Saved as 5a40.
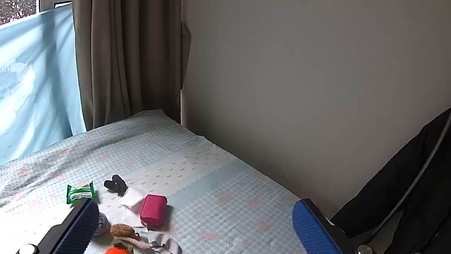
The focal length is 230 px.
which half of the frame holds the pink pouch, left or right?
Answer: left
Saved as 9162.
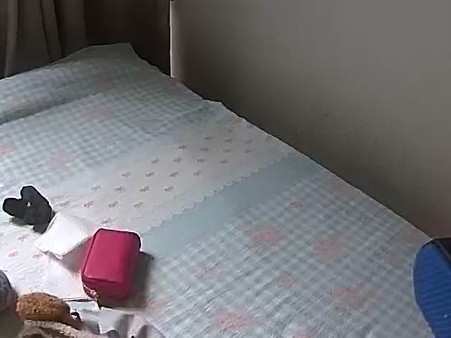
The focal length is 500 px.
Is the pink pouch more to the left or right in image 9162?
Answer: left
